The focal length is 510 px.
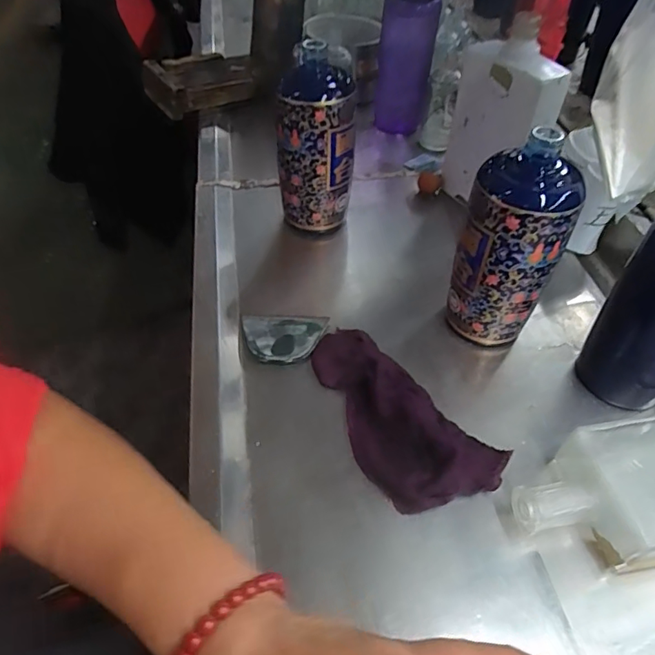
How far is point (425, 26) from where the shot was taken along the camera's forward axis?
66.3 centimetres

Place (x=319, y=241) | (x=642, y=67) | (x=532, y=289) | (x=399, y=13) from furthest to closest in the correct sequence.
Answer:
(x=399, y=13) → (x=319, y=241) → (x=532, y=289) → (x=642, y=67)

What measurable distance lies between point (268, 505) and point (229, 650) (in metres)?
0.160

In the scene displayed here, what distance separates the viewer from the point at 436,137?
0.735 metres

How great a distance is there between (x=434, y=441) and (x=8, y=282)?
5.768ft

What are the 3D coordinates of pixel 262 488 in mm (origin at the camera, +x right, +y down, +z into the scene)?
(-49, 120, 381)

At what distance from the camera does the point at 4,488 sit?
26.0 centimetres

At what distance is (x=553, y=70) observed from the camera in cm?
50.1

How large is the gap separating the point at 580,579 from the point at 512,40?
483 mm

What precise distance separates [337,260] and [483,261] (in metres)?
0.228

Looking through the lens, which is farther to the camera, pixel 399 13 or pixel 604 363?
pixel 399 13

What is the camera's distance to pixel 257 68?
0.824 metres

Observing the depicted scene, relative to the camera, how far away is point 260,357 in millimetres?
454

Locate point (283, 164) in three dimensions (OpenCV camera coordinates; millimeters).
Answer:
(-46, -170, 532)

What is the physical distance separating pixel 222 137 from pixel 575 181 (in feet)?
1.915

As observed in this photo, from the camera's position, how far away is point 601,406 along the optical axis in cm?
44.6

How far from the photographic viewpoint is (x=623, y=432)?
0.366 m

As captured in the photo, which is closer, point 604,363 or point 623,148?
point 623,148

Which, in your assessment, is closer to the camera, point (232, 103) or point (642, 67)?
point (642, 67)

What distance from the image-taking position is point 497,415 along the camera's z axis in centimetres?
44.3

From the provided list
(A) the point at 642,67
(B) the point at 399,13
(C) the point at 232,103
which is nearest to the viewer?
(A) the point at 642,67

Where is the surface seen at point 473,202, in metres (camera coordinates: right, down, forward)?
(0.122, -0.104, 0.421)

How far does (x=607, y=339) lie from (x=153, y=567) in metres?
0.382
